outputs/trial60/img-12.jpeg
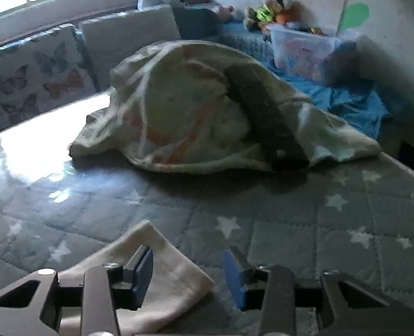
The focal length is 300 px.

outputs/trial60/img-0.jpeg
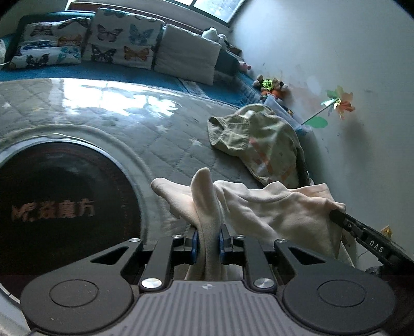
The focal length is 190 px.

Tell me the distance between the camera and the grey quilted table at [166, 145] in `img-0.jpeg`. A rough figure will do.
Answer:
Approximately 33 centimeters
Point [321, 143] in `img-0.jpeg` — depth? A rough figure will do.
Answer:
Approximately 142 centimeters
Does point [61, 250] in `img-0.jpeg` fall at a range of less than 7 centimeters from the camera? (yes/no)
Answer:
No
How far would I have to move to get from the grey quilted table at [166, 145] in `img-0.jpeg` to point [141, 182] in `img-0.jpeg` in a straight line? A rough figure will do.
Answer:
Approximately 10 centimeters
